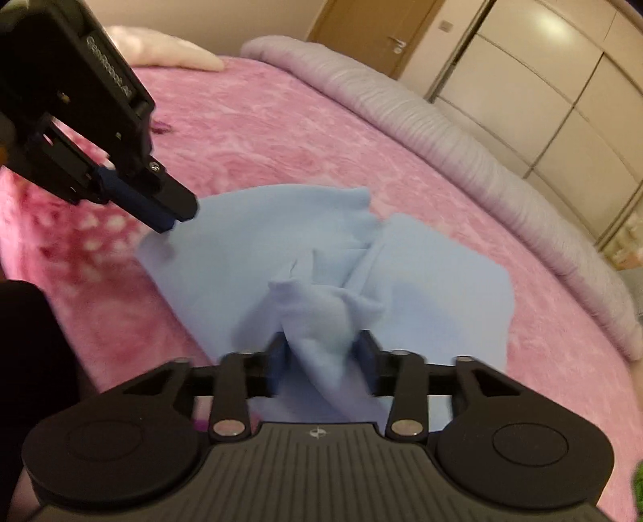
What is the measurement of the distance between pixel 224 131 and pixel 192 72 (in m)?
0.355

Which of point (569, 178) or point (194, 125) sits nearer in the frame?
point (194, 125)

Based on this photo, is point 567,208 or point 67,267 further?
point 567,208

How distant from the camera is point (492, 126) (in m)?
1.611

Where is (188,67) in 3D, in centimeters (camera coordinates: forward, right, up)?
(54.9, -32.2, 50.6)

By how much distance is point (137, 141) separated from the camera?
9.6 centimetres

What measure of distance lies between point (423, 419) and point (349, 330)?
0.069 m

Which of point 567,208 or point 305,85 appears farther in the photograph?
point 567,208

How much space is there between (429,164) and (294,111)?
430 mm

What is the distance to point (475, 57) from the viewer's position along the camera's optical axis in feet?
4.698

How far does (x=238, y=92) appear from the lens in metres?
0.562

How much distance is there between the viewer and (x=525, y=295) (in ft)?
1.627

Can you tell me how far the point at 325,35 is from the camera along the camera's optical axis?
1.826m

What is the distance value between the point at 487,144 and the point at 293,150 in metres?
1.855

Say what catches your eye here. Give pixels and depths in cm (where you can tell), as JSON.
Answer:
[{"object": "grey quilt", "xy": [462, 133], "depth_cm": 92.7}, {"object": "blanket", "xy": [281, 133], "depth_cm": 48.1}, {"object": "blue garment", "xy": [322, 305]}]

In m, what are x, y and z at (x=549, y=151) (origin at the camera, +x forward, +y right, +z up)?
(1.460, 1.554, 0.839)

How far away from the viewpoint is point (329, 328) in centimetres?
12.5

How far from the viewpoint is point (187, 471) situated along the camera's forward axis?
0.042 meters
